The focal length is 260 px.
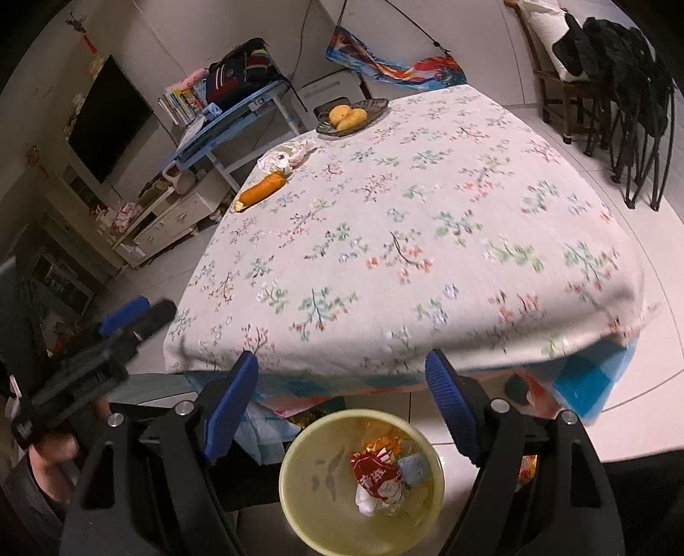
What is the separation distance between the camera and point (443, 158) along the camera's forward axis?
24.9 centimetres

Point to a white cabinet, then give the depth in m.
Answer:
(167, 222), 1.620 m

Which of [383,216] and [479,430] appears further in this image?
[383,216]

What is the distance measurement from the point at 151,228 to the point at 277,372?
2171mm

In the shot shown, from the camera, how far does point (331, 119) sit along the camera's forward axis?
444 millimetres

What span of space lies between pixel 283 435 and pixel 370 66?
136.2 centimetres

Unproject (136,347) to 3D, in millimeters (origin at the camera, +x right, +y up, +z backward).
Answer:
(-131, -39, -126)

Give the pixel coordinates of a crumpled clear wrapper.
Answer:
(284, 156)

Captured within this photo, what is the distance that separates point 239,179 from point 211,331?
1.709 m

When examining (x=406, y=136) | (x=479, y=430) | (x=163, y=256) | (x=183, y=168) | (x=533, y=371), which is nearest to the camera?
(x=479, y=430)

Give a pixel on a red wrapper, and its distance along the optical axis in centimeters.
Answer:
(376, 475), 37.7 centimeters

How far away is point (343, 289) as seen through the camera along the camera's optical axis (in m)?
0.199

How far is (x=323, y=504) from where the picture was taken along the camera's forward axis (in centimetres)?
31.4

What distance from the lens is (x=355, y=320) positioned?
6.97 inches

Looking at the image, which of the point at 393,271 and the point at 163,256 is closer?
the point at 393,271

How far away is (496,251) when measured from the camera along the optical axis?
0.512 feet

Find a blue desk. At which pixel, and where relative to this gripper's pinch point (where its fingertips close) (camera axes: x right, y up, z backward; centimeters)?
[230,119], offset (-52.5, 81.9, -84.0)

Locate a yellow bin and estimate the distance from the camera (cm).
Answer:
(299, 483), 30.1 cm

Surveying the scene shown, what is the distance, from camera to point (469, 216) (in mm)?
185

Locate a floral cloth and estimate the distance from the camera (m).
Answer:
[428, 222], 0.203 m

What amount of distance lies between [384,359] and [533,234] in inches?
5.56

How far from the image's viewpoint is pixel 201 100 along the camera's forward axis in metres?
1.118

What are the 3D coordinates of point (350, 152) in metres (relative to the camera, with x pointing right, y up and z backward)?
(0.012, 0.201, -0.358)
